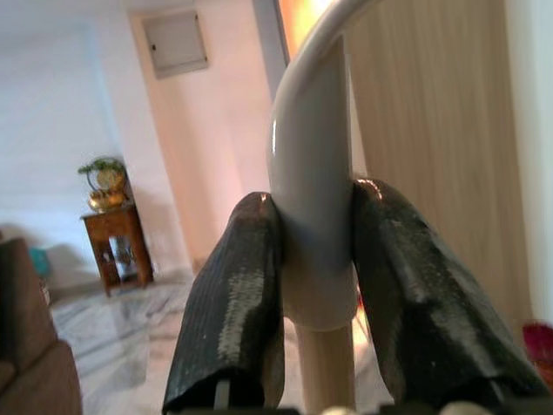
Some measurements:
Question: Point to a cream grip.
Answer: column 313, row 207

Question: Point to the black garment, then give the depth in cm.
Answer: I can't see the black garment here.

